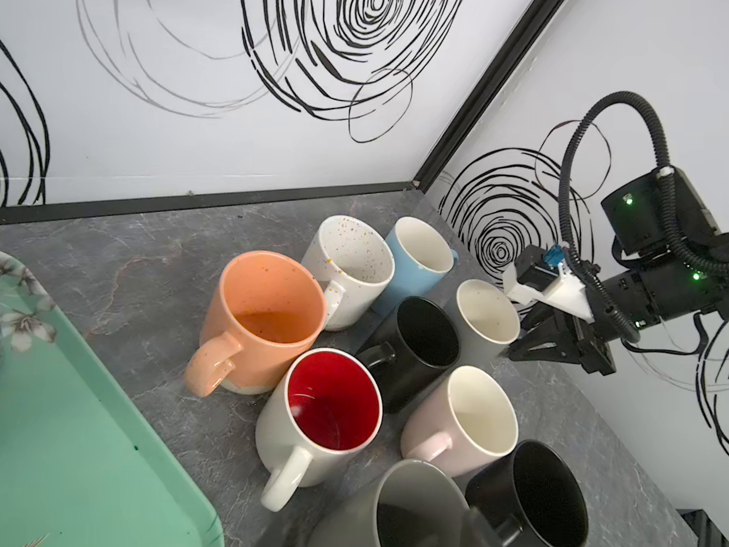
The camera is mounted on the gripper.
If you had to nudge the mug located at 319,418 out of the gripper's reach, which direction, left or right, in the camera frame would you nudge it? left
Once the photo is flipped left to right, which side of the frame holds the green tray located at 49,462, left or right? right
